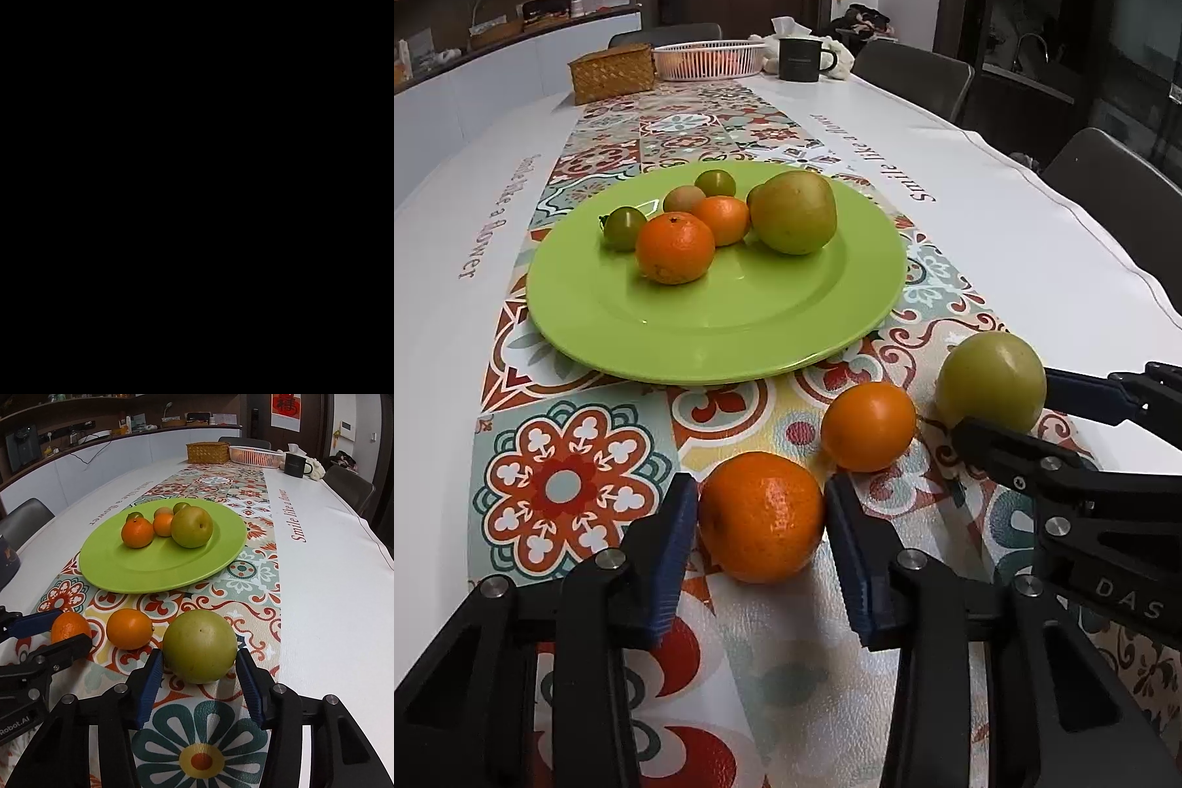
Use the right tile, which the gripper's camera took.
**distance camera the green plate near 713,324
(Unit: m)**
Measured from the camera, the green plate near 713,324 is 0.189 m away.

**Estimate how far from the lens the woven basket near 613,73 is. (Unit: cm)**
The depth of the woven basket near 613,73 is 54.7 cm.

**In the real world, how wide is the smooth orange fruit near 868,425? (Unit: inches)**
Measured across, the smooth orange fruit near 868,425 comes to 1.5 in.

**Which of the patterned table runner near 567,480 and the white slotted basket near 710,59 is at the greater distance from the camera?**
For the patterned table runner near 567,480 versus the white slotted basket near 710,59, the deeper object is the white slotted basket.

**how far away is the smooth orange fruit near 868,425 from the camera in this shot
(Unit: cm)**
The depth of the smooth orange fruit near 868,425 is 13.2 cm.

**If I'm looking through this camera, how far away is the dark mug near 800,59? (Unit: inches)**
The dark mug near 800,59 is at a depth of 23.3 in.

